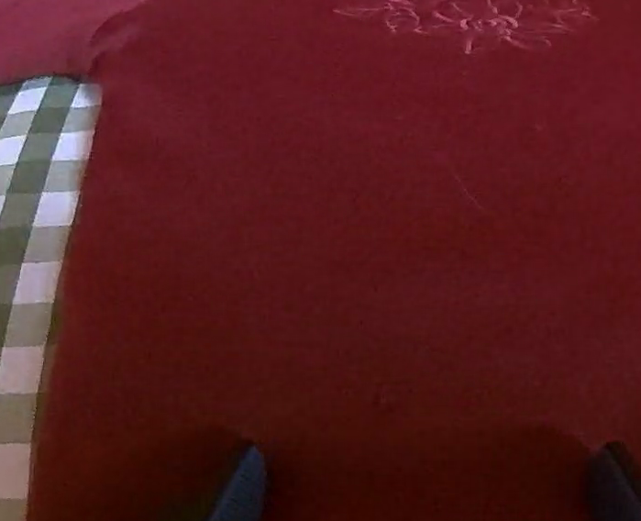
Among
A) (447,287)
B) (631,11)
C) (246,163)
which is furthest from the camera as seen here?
(631,11)

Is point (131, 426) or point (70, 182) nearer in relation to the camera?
point (131, 426)

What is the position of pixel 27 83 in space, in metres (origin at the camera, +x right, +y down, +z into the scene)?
(-0.124, -0.074, 0.205)

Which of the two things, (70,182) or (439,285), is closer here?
(439,285)

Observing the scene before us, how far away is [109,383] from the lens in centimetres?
12.6

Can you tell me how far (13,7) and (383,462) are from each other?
0.881 feet

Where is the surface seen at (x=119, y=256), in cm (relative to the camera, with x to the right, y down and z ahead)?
(-5.5, -0.2, 14.9)

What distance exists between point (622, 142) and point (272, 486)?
5.68 inches

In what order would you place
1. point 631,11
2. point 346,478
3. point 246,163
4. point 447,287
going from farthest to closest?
point 631,11
point 246,163
point 447,287
point 346,478

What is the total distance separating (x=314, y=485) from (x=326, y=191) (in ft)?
0.259

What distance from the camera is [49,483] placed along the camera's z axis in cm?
11.2

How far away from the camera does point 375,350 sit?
125 millimetres

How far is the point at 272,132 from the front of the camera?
169 mm

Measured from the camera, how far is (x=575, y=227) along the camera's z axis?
0.466 ft

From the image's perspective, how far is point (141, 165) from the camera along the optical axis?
0.167 metres

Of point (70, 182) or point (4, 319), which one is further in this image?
point (70, 182)

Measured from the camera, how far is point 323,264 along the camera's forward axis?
0.460ft

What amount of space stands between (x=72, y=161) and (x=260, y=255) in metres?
0.083

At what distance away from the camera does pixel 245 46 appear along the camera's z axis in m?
0.195

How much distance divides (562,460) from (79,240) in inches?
5.48

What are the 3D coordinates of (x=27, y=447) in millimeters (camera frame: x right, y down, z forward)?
(-74, 43, 120)

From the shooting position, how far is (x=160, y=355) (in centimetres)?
12.9

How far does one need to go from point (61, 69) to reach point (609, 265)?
213 millimetres
